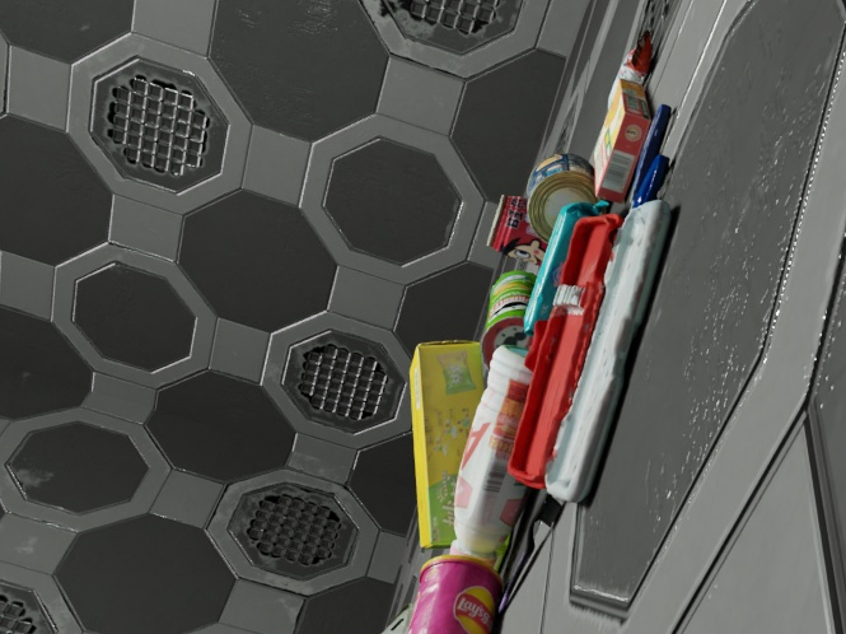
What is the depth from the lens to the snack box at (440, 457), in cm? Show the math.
Edge pixels: (446, 340), (446, 548)
Real span parallel to the image plane ≈ 22.4 cm
Span in pixels = 548 − 340 = 208 px
Focal length ≈ 1170 px
Distance from the camera = focal length × real span ÷ span in pixels = 1170 × 22.4 ÷ 208 = 126.0 cm
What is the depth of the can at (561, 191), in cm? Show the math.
Edge pixels: (527, 220), (592, 166)
Real span parallel to the image plane ≈ 8.2 cm
Span in pixels = √((592 − 527)² + (220 − 166)²) = 85 px
Distance from the camera = focal length × real span ÷ span in pixels = 1170 × 8.2 ÷ 85 = 112.9 cm
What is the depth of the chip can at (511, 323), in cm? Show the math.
Edge pixels: (506, 271), (489, 365)
Real span parallel to the image plane ≈ 10.6 cm
Span in pixels = √((506 − 489)² + (365 − 271)²) = 96 px
Distance from the camera = focal length × real span ÷ span in pixels = 1170 × 10.6 ÷ 96 = 129.2 cm
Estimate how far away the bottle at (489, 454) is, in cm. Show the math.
Edge pixels: (520, 346), (472, 557)
Real span parallel to the image plane ≈ 18.5 cm
Span in pixels = √((520 − 472)² + (557 − 346)²) = 216 px
Distance from the camera = focal length × real span ÷ span in pixels = 1170 × 18.5 ÷ 216 = 100.2 cm
